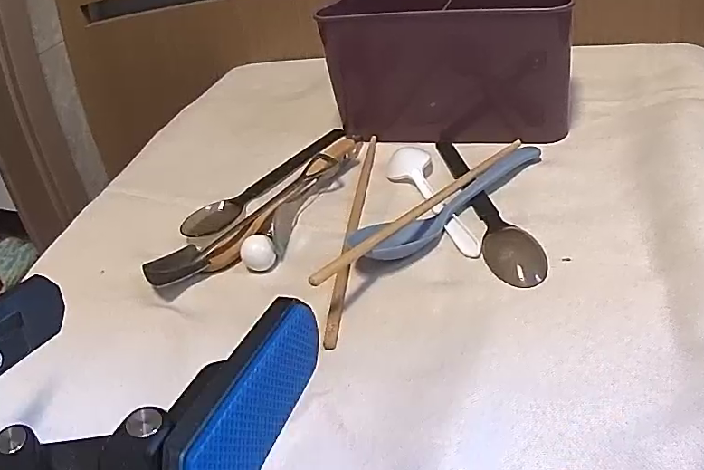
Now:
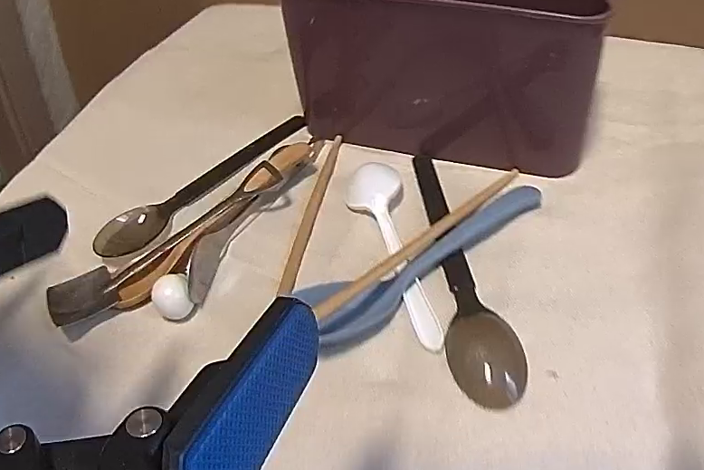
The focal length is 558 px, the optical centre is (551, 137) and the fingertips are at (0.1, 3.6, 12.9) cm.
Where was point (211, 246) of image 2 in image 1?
[286, 214]
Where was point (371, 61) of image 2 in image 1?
[391, 83]
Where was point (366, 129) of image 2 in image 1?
[395, 130]
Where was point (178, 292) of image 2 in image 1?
[264, 247]
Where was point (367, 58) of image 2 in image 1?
[388, 81]
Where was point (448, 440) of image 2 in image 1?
[492, 312]
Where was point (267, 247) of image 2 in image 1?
[329, 215]
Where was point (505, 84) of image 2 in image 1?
[499, 87]
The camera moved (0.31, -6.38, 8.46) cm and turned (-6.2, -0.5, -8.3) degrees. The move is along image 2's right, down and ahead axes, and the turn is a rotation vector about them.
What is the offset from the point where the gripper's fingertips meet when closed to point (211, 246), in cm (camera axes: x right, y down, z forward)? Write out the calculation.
Match in image 1: (286, 214)
Lens distortion: too large to triangulate
Estimated depth ≈ 23.7 cm
Right of the camera ≈ -17.0 cm
Down from the camera ≈ 5.4 cm
From the fingertips = (right, down, depth) − fingertips = (-17.0, 5.4, 23.7) − (0.1, 3.6, 12.9) = (-17.1, 1.8, 10.8) cm
If I closed now, would that point be between the fingertips? no
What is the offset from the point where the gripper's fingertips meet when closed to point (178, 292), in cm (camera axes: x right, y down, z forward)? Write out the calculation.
Match in image 1: (264, 247)
Lens distortion: too large to triangulate
Estimated depth ≈ 20.8 cm
Right of the camera ≈ -17.2 cm
Down from the camera ≈ 7.1 cm
From the fingertips = (right, down, depth) − fingertips = (-17.2, 7.1, 20.8) − (0.1, 3.6, 12.9) = (-17.3, 3.5, 7.9) cm
If I closed now, would that point be between the fingertips? no
